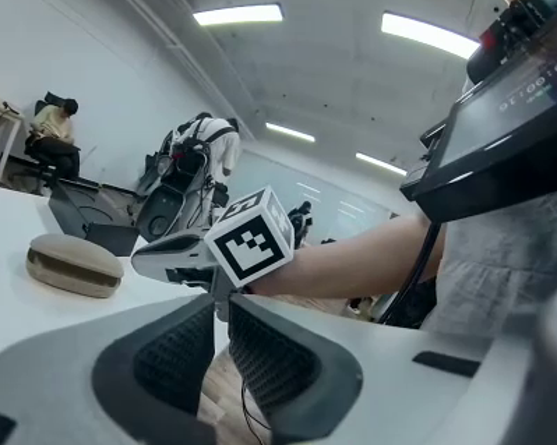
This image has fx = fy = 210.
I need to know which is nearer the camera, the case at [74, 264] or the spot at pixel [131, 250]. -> the case at [74, 264]
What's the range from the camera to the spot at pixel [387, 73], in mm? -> 2728mm
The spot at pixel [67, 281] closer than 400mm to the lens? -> yep
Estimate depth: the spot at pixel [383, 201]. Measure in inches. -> 201.8in
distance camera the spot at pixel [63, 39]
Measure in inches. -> 46.4in
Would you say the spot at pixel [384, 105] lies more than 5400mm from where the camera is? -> nope
